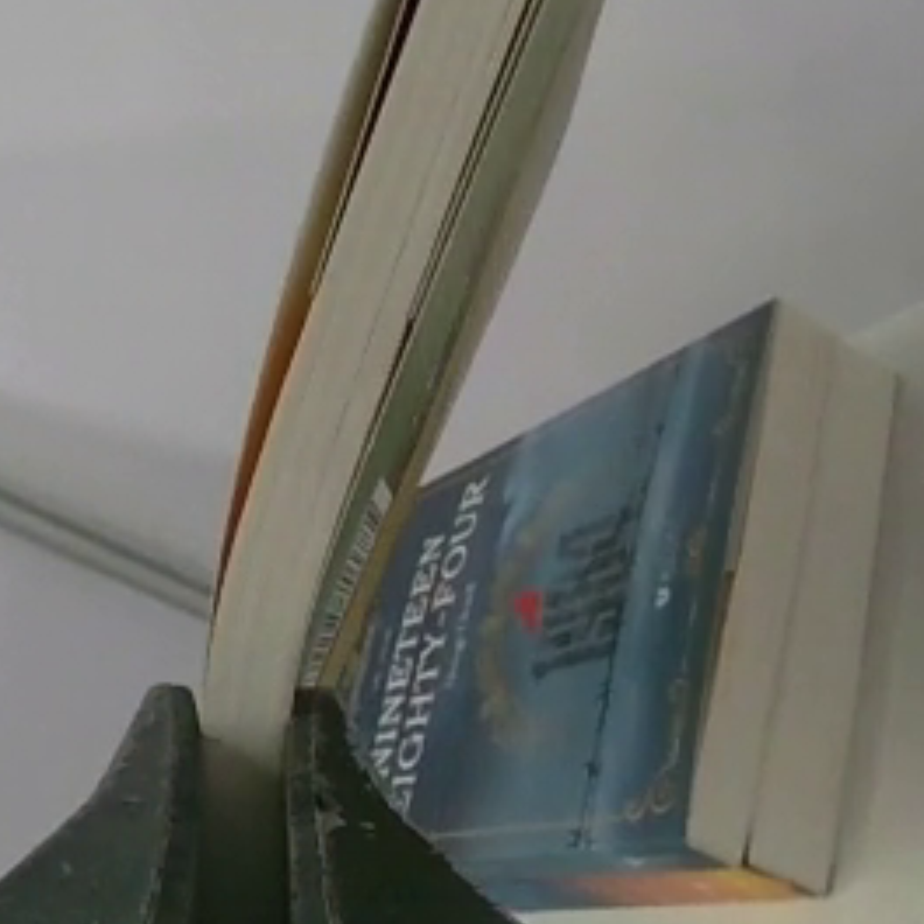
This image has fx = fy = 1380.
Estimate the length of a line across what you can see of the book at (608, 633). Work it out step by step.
Real size ≈ 15.0 cm
Edges: (573, 905), (644, 367)
Size in pixels = √((644 − 573)² + (905 − 367)²) = 543 px
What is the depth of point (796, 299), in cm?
59.2
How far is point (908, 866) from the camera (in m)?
0.294
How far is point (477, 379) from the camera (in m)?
0.719
